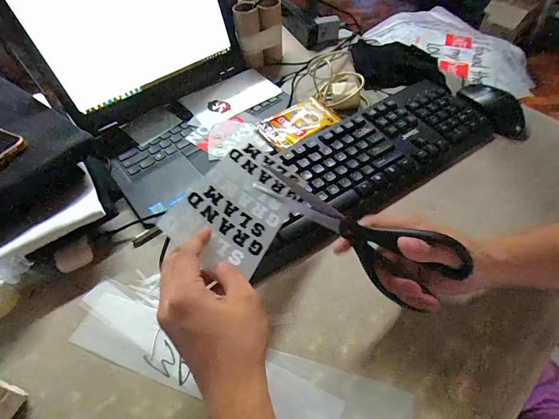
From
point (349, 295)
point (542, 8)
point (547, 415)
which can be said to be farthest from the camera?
point (542, 8)

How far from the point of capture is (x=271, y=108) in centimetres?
52.2

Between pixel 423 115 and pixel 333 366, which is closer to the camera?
pixel 333 366

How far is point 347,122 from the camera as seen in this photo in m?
0.469

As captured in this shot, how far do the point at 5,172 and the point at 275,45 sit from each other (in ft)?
1.522

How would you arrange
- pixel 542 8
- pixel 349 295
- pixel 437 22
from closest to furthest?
pixel 349 295 < pixel 437 22 < pixel 542 8

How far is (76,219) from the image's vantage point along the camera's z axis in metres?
0.351

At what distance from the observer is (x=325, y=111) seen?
1.670 feet

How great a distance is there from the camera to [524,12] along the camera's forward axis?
5.886 ft

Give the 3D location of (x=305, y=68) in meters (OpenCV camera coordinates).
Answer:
(0.049, -0.267, 0.603)

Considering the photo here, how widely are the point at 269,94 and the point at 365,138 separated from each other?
0.638 feet

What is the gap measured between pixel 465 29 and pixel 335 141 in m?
0.694

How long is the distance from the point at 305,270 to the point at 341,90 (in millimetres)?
319

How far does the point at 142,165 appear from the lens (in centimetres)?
46.3

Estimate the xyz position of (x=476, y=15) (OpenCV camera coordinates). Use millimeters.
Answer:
(1148, -1133, 1860)

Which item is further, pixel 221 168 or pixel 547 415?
pixel 547 415

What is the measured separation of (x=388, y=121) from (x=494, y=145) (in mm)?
155

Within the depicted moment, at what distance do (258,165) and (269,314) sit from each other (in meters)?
0.162

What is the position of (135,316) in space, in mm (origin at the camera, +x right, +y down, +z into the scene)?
(-155, 115, 343)

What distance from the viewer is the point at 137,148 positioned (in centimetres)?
47.9

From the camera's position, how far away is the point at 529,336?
1.014ft

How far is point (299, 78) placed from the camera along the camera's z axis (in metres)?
0.586

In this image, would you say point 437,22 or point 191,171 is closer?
point 191,171
